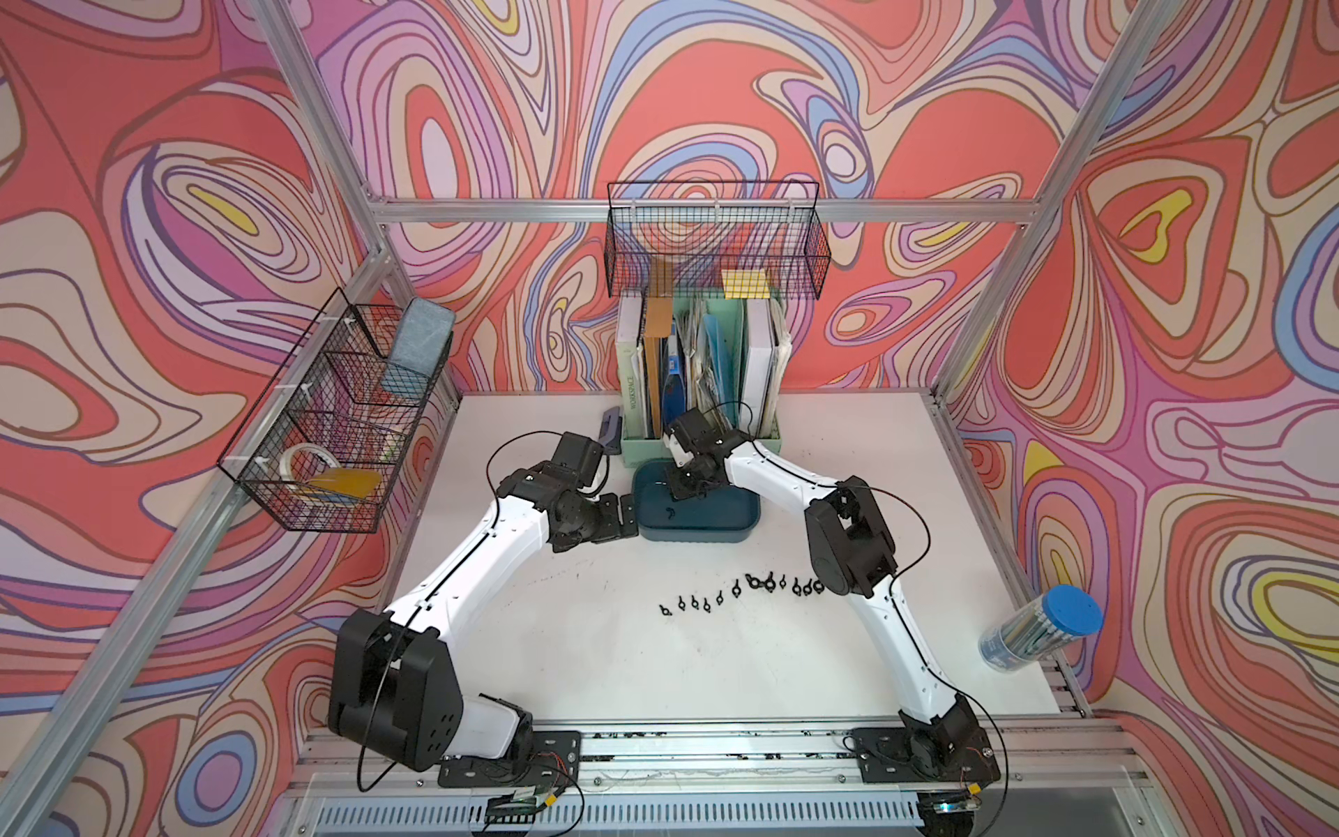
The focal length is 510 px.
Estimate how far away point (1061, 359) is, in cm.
88.1
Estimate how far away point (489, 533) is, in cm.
52.2
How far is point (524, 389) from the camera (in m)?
1.254
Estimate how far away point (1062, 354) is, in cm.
87.6
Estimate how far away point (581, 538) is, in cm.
73.3
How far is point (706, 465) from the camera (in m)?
0.795
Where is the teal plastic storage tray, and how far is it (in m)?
(717, 512), 1.013 m
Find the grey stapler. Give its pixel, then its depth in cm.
(611, 439), 107.8 cm
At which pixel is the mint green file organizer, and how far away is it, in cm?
(676, 355), 98.2 cm
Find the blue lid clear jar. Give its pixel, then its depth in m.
(1048, 622), 0.698 m
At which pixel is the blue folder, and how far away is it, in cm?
(674, 393), 97.8 cm
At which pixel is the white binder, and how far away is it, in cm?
(756, 370), 97.1 cm
